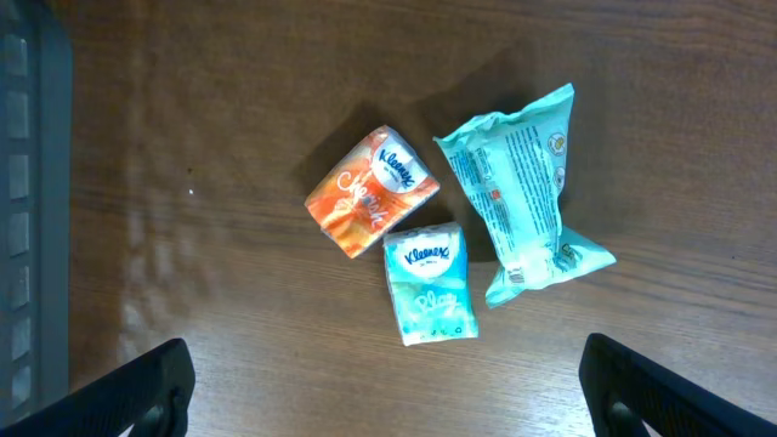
the orange Kleenex pack seen at column 379, row 183_width - 5.3 cm
the teal Kleenex pack seen at column 425, row 250 width across - 5.0 cm
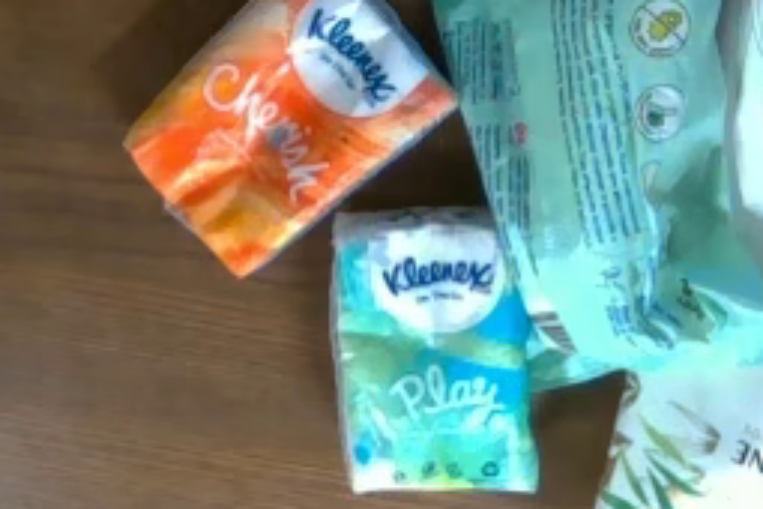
the green wipes pouch seen at column 432, row 321_width - 5.0 cm
the orange packet width across - 5.3 cm
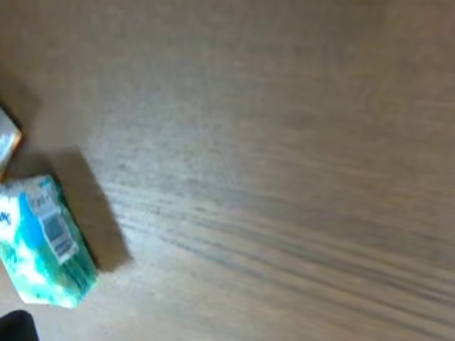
the mint-green packet_width - 4.6 cm
